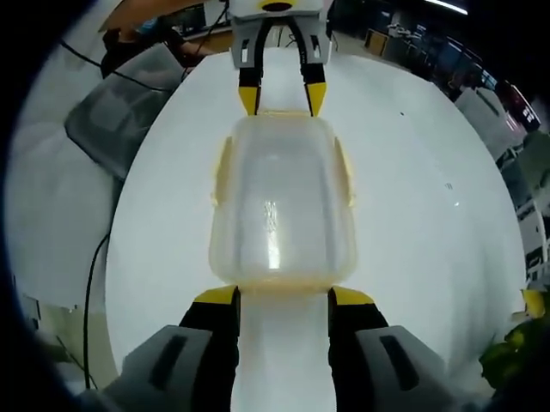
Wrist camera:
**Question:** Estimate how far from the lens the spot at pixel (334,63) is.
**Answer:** About 453 mm.

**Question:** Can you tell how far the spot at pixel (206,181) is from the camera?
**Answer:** About 233 mm.

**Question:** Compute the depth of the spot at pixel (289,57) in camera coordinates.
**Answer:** About 460 mm.

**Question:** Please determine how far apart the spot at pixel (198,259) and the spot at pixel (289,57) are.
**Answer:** About 643 mm.

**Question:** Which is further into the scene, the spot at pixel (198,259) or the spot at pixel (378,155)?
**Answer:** The spot at pixel (378,155).

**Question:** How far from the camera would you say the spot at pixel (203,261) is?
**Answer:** About 187 mm.

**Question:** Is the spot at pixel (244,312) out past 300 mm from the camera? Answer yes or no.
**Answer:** No.

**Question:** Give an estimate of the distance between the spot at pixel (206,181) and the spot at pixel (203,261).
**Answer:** About 108 mm.

